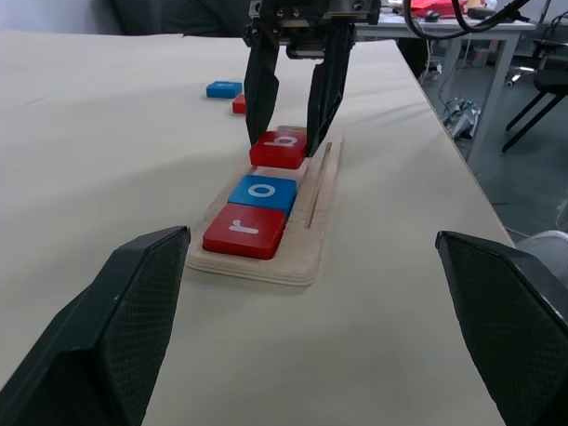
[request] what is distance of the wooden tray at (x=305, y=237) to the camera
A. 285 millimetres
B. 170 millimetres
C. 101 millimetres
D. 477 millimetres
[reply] B
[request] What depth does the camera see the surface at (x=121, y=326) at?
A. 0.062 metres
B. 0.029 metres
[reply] A
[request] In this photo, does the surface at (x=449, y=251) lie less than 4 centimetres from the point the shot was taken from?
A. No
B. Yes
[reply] A
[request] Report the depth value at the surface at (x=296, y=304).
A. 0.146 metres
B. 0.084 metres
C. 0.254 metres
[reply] A
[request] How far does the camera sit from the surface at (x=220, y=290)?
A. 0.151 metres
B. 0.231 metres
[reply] A
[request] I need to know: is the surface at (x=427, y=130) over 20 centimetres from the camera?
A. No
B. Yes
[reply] B
